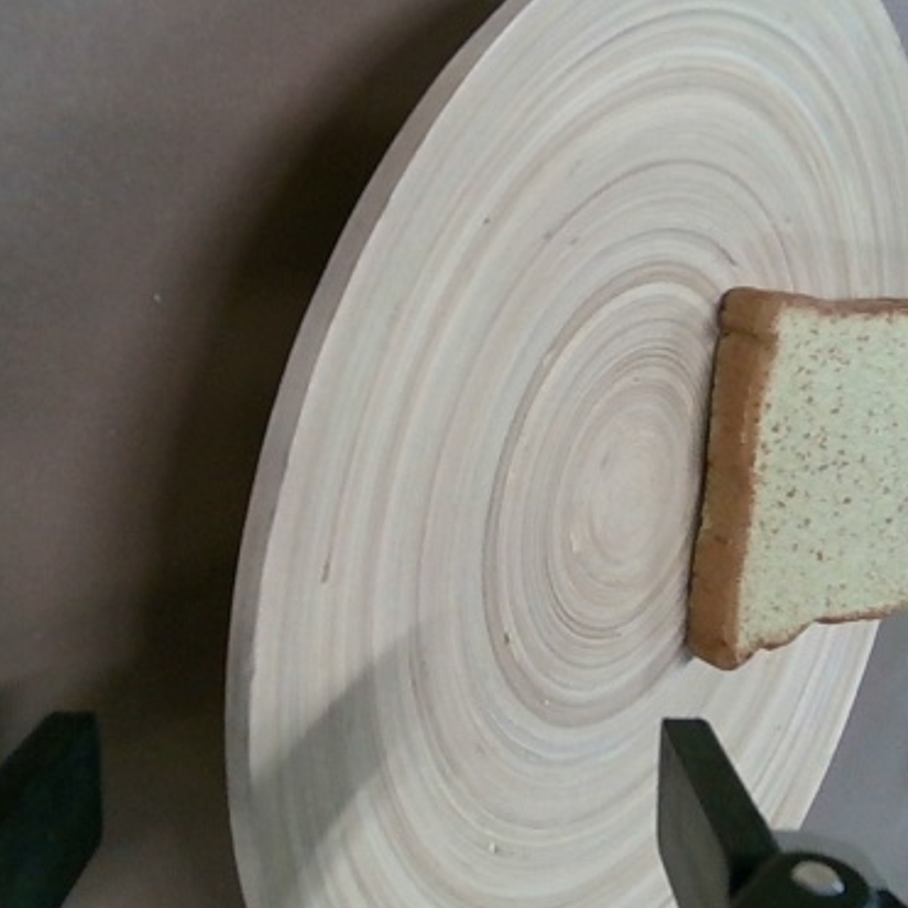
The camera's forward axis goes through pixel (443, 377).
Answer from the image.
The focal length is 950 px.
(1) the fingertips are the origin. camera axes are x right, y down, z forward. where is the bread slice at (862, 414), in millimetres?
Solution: (143, -51, 135)
